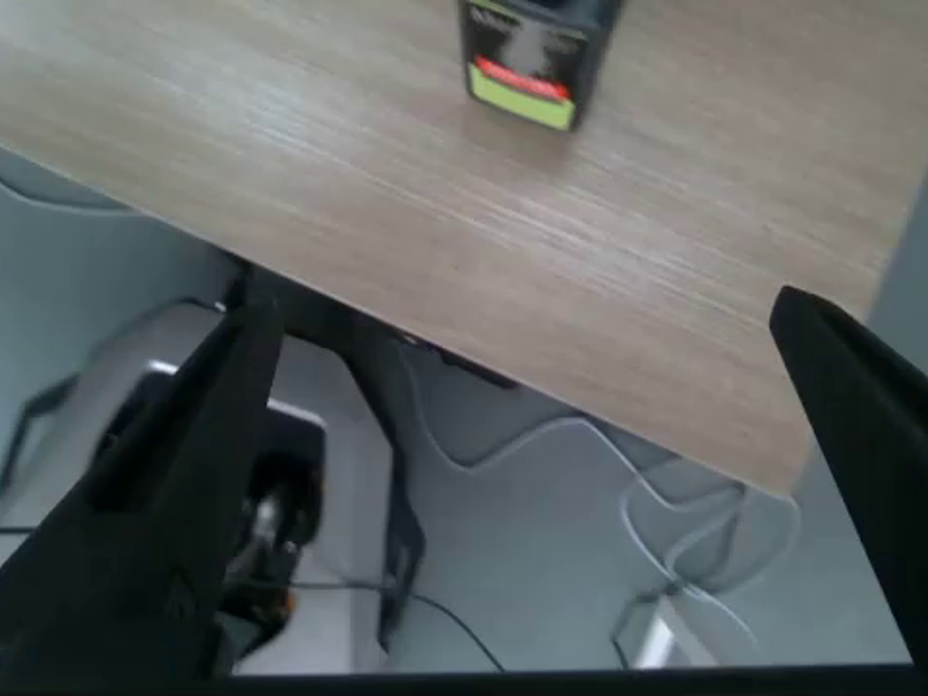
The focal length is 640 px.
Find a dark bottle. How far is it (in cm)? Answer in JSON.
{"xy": [530, 47], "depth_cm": 26.5}
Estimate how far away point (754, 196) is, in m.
0.344
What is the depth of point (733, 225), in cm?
34.4
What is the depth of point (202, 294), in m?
1.038
